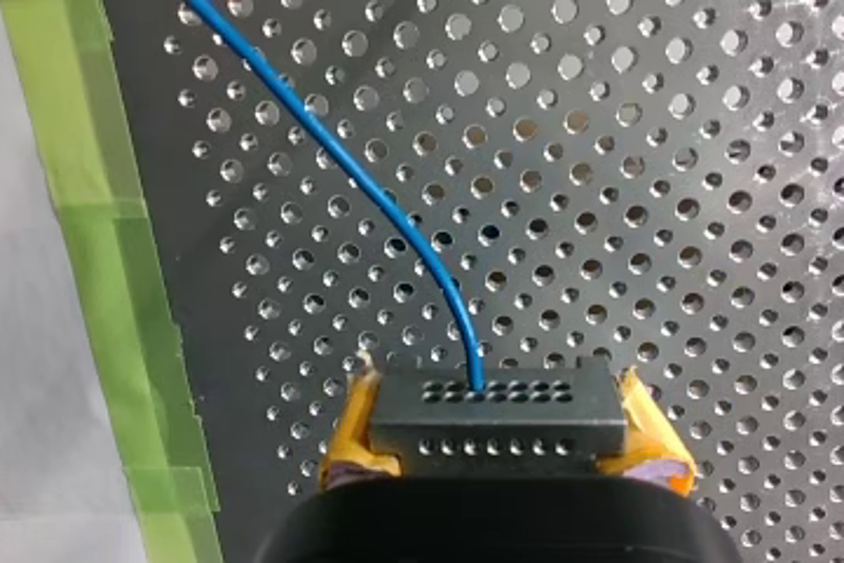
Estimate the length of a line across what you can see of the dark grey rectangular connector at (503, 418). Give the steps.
Real span ≈ 4.3 cm
Edges: (370, 423), (621, 415)
Span in pixels = sqrt((621 - 370)^2 + (423 - 415)^2) = 251 px
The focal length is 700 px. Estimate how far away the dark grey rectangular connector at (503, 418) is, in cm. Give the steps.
Depth = focal length * real span / span in pixels = 700 * 4.3 / 251 = 12.0 cm
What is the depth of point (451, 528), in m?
0.079
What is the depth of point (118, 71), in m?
0.279
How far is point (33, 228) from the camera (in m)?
0.305
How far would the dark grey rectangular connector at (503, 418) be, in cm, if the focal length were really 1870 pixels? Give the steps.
Depth = focal length * real span / span in pixels = 1870 * 4.3 / 251 = 32.0 cm
